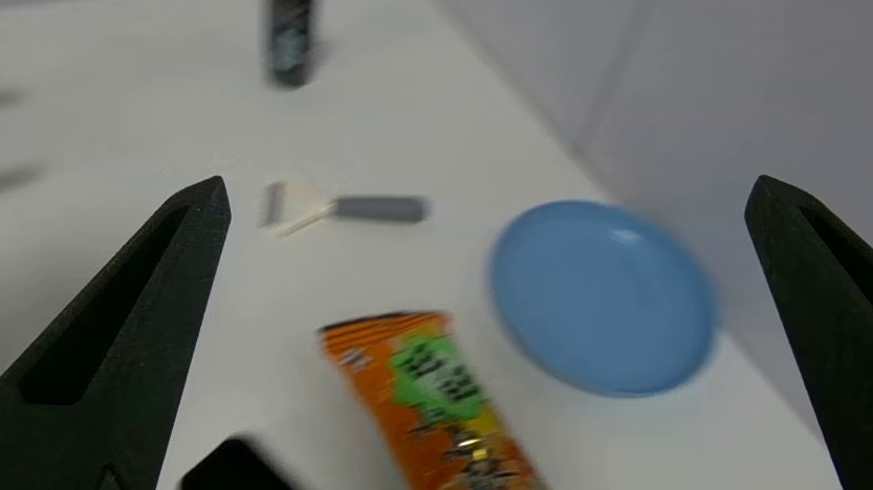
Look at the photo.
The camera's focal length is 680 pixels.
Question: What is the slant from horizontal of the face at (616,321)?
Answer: approximately 2°

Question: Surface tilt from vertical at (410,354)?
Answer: approximately 78°

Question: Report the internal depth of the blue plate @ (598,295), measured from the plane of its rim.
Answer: approximately 1.7 cm

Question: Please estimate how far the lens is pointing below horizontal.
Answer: approximately 49°

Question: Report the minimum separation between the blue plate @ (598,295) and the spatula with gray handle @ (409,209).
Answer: approximately 6.9 cm

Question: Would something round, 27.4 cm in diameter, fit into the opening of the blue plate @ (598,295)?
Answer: no

